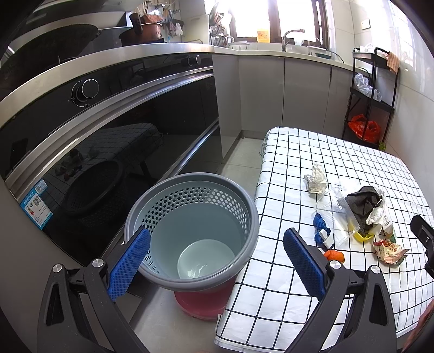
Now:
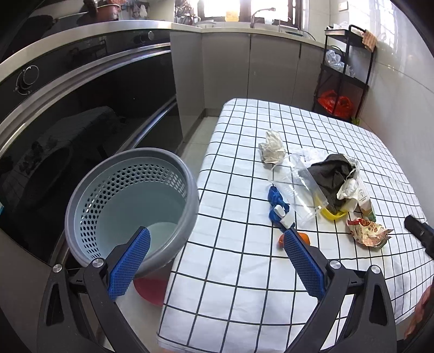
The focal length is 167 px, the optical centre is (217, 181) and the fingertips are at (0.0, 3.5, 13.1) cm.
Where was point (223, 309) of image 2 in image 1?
[278, 312]
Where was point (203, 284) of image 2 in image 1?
[263, 293]
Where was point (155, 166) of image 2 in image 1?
[213, 189]
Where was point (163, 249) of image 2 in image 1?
[232, 265]
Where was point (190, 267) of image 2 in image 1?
[253, 279]
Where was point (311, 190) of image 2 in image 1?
[346, 217]
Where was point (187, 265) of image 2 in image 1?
[251, 278]
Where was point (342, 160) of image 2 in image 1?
[372, 192]
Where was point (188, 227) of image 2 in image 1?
[252, 246]
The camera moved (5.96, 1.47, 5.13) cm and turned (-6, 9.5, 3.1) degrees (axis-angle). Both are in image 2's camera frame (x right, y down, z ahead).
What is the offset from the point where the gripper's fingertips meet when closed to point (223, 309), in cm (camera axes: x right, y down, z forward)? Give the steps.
In image 1: (278, 312)
Lens distortion: too large to triangulate
Depth ≈ 15.5 cm
Right of the camera ≈ 0.8 cm
Down from the camera ≈ 15.1 cm
From the fingertips = (right, down, depth) − fingertips = (0.8, 15.1, 15.5) − (0.0, 3.5, 13.1) = (0.8, 11.6, 2.4) cm
Between the fingers? no
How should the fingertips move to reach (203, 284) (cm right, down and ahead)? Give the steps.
In image 1: (263, 293)
Lens distortion: too large to triangulate
Depth ≈ 17.7 cm
Right of the camera ≈ -1.7 cm
Down from the camera ≈ 12.7 cm
From the fingertips = (right, down, depth) − fingertips = (-1.7, 12.7, 17.7) − (0.0, 3.5, 13.1) = (-1.7, 9.2, 4.6) cm
Between the fingers? no
